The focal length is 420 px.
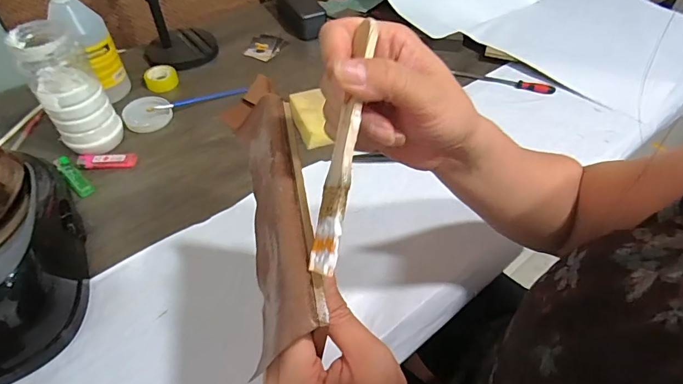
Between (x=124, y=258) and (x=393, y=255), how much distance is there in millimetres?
318

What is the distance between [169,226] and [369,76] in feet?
1.318

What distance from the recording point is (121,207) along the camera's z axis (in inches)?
21.56

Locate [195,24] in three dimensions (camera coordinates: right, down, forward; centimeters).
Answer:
(-29.2, -33.4, 84.3)

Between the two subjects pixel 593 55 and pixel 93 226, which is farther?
pixel 593 55

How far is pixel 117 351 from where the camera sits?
1.400 feet

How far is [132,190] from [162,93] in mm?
215

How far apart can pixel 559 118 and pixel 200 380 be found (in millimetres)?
635

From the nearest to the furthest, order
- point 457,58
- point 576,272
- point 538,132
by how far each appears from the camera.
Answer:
point 576,272 → point 538,132 → point 457,58

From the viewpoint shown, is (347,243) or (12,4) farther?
(12,4)

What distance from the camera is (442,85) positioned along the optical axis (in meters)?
0.247

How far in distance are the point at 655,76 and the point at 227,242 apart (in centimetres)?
76.2

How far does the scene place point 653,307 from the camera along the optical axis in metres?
0.229

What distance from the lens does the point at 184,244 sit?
0.501 m

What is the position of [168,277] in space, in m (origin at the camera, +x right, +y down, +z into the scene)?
(-0.197, 0.098, 0.476)

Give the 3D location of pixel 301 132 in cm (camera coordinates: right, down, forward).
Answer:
(-6.1, -8.9, 63.1)

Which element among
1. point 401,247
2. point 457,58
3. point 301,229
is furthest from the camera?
point 457,58

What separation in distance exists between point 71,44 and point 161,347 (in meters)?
0.375

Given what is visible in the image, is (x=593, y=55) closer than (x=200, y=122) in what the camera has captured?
No

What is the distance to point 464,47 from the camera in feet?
2.598

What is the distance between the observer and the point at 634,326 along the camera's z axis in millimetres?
232

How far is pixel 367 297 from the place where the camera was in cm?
46.1

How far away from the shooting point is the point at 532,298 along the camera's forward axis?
0.338 m
